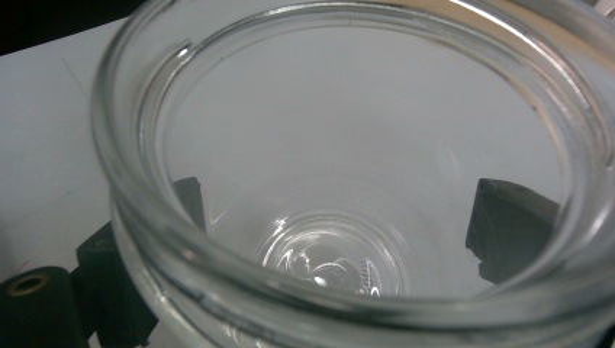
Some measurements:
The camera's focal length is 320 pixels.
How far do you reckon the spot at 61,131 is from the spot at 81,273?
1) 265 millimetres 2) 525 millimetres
1)
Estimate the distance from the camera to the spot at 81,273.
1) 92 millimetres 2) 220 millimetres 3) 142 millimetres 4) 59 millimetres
4)
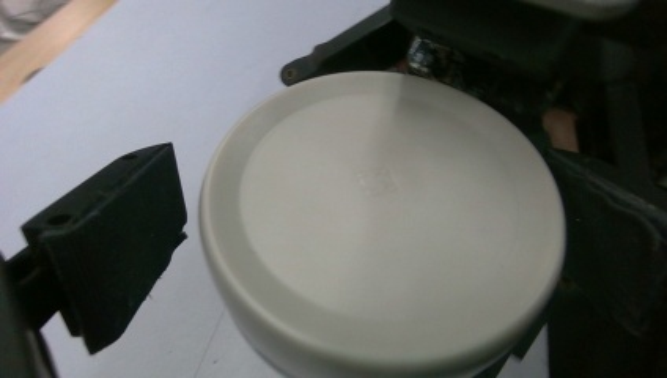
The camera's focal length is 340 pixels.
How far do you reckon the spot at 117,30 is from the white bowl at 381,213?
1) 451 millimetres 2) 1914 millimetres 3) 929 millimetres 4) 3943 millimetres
1)
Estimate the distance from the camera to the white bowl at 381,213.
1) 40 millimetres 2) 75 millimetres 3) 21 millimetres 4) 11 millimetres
2)
